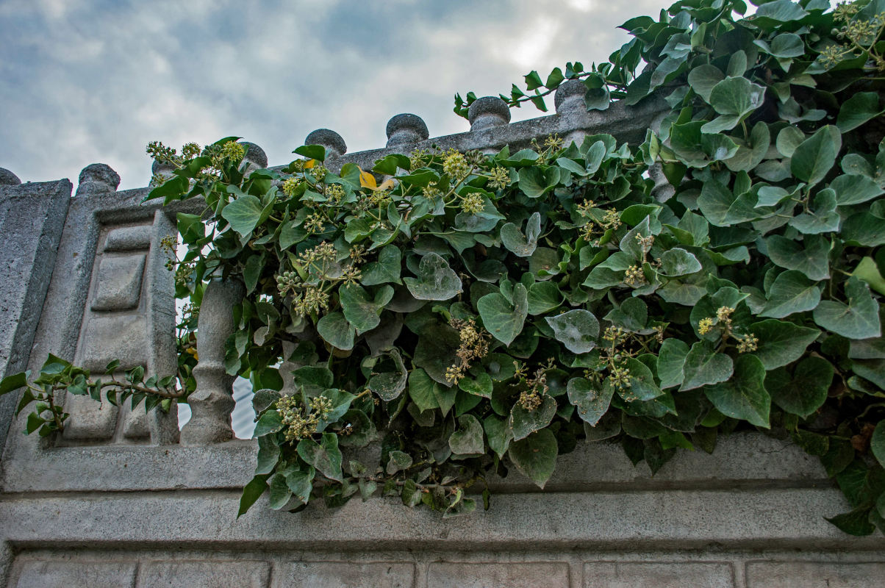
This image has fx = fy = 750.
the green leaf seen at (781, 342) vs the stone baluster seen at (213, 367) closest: the green leaf
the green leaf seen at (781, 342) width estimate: 6.2 centimeters
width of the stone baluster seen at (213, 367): 7.4 centimeters
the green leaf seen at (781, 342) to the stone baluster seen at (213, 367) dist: 97.9 centimeters
